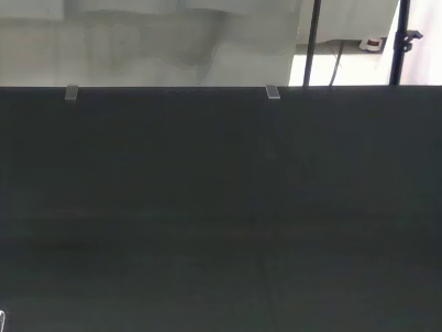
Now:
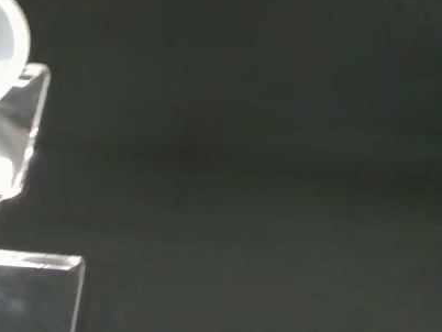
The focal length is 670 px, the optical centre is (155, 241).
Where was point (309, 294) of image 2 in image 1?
[159, 320]
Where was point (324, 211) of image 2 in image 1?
[169, 272]
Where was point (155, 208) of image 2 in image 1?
[54, 279]
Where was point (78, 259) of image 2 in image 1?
[0, 312]
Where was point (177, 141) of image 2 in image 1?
[68, 238]
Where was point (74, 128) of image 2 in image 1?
out of view
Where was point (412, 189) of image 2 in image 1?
[226, 255]
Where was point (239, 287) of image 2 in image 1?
[112, 320]
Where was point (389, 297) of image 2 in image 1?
[211, 317]
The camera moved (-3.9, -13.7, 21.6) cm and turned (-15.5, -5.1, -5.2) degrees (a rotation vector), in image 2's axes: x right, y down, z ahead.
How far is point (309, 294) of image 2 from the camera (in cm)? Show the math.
In image 1: (159, 320)
Lens distortion: small
Without the rotation = (159, 320) rotated by (15.5, 5.1, 5.2) degrees = (220, 140)
Parallax in y = 140 − 294 = -154 px
Pixels from centre = 140 − 241 = -101 px
Depth = (focal length × move down − pixels from centre × move ahead) / parallax = (670 × (-13.7) − (-101) × 21.6) / (-154) = (-9179 − (-2181.6)) / (-154) = -6997.4 / (-154) = 45.4 cm
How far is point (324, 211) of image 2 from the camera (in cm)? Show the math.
In image 1: (169, 272)
Lens distortion: small
Without the rotation = (169, 272) rotated by (15.5, 5.1, 5.2) degrees = (236, 92)
Parallax in y = 92 − 211 = -119 px
Pixels from centre = 92 − 241 = -149 px
Depth = (focal length × move down − pixels from centre × move ahead) / parallax = (670 × (-13.7) − (-149) × 21.6) / (-119) = (-9179 − (-3218.4)) / (-119) = -5960.6 / (-119) = 50.1 cm
